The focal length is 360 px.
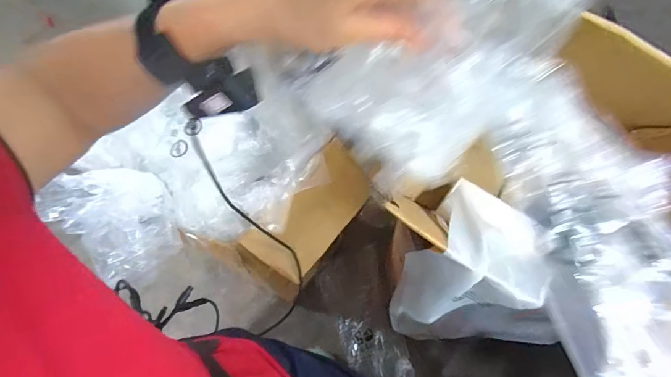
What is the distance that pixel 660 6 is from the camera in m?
1.41

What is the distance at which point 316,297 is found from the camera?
101.7cm

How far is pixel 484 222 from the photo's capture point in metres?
0.52

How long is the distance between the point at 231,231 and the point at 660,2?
5.970 feet

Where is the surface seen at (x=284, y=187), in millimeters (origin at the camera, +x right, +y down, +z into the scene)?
(-79, -1, 551)

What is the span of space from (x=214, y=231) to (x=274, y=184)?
11.9 cm

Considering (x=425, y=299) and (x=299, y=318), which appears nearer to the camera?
(x=425, y=299)

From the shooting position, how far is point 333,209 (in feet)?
2.02

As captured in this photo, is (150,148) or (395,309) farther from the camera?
(395,309)

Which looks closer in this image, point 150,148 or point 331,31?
point 331,31

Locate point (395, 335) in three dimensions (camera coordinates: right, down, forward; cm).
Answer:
(15.9, 39.0, 95.5)

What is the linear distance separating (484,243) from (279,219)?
0.955ft

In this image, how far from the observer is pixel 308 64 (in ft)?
0.93

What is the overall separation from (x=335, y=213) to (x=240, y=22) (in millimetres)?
413

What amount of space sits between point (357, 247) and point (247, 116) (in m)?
0.56

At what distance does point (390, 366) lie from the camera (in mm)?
888

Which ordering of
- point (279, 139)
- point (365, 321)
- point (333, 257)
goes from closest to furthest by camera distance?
point (279, 139)
point (365, 321)
point (333, 257)

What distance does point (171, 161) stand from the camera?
1.963ft

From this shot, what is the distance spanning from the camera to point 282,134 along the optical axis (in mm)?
723

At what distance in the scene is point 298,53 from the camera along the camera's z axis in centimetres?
27.3

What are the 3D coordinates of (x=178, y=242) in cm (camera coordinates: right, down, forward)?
(-23.7, 8.2, 53.0)

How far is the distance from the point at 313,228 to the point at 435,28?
1.373 feet

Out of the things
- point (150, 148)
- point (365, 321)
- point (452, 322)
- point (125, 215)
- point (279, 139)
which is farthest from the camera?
point (365, 321)
